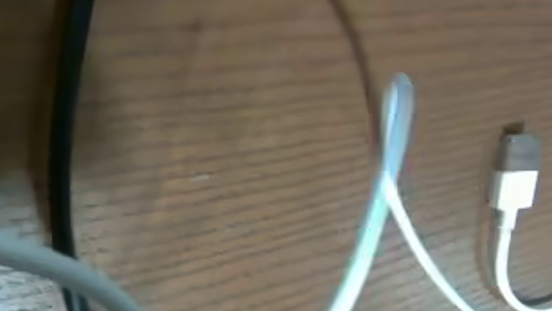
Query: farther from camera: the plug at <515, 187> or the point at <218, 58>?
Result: the plug at <515, 187>
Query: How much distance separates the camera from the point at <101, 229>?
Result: 129 mm
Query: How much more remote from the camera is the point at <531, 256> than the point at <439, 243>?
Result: 43 mm
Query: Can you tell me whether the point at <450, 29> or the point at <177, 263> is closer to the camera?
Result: the point at <177, 263>
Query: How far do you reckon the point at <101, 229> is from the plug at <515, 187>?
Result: 160 mm
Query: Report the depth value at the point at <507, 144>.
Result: 222 mm
